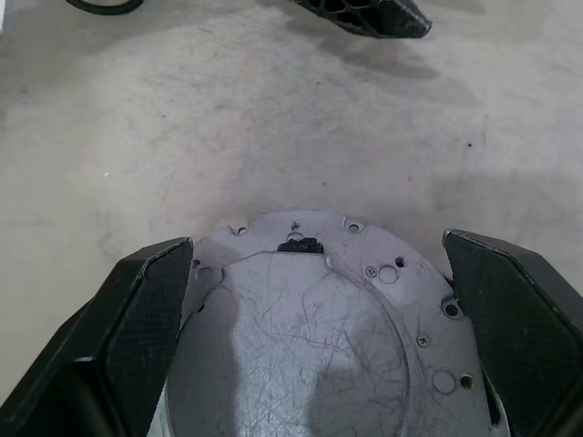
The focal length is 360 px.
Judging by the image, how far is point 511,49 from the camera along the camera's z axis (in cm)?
15.5

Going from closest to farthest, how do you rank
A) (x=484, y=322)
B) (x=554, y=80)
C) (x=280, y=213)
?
(x=484, y=322) → (x=280, y=213) → (x=554, y=80)

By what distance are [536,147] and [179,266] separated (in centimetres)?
13.3

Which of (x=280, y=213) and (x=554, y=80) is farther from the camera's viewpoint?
(x=554, y=80)

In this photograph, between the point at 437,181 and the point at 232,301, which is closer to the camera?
the point at 232,301

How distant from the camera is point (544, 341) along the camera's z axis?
6.2 cm

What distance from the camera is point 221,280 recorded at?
9.8 cm

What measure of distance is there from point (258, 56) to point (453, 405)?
165 mm

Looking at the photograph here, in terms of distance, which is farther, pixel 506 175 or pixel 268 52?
pixel 268 52

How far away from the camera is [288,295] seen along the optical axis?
0.09 metres

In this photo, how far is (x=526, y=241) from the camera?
117mm

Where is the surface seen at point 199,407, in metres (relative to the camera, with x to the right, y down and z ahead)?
(-0.020, 0.044, 0.083)

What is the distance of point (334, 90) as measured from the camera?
0.16m

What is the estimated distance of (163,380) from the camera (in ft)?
0.25

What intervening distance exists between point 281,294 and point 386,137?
8.3 centimetres

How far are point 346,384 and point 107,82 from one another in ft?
0.56

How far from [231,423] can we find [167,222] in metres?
0.08

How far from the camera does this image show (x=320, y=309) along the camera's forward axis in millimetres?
91

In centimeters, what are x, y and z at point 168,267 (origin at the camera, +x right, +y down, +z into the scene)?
(-2.7, 1.1, 8.2)

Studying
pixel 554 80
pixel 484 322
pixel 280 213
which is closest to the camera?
pixel 484 322

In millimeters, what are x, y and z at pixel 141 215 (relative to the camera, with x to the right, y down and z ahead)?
(-55, -1, 137)

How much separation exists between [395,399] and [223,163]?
0.10 m

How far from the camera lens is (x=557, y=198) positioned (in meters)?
0.12
